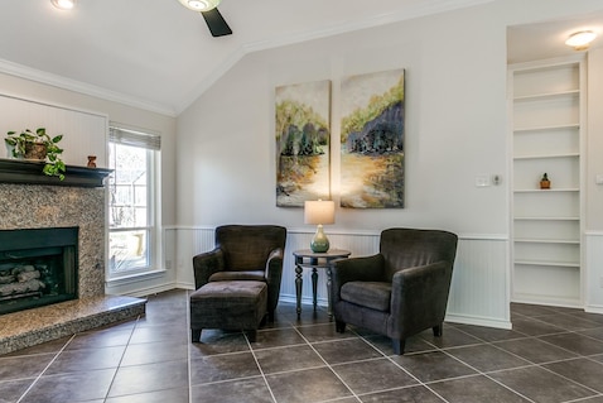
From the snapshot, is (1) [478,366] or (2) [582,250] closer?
(1) [478,366]

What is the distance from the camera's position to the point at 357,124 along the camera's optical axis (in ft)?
13.4

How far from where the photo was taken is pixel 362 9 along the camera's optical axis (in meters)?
3.94

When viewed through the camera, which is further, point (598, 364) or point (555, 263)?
point (555, 263)

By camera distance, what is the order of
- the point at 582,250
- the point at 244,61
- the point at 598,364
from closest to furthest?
the point at 598,364 → the point at 582,250 → the point at 244,61

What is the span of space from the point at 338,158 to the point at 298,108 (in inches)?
31.1

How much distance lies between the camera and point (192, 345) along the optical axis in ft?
10.2

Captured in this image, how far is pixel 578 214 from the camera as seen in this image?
4.09 metres

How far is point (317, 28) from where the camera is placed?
14.1 ft

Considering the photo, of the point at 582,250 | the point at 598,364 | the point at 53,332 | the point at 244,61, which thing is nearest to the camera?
the point at 598,364

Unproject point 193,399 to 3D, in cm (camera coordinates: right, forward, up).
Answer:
(-62, 223, -116)

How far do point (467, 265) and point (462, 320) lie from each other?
20.8 inches

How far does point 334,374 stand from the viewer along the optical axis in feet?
8.25

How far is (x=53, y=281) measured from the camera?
4.11 meters

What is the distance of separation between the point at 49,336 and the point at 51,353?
0.33 m

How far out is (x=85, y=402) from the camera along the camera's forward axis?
224cm

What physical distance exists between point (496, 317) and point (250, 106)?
3.63 metres

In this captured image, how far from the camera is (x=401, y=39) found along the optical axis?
3.89 m

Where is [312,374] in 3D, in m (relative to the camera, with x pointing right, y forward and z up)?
(0.08, 2.52, -1.16)

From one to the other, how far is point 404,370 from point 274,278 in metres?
1.56

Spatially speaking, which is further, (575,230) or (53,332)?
(575,230)

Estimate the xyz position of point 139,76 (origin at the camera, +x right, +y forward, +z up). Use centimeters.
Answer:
(-192, 467, 149)

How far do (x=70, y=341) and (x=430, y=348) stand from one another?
2967 mm
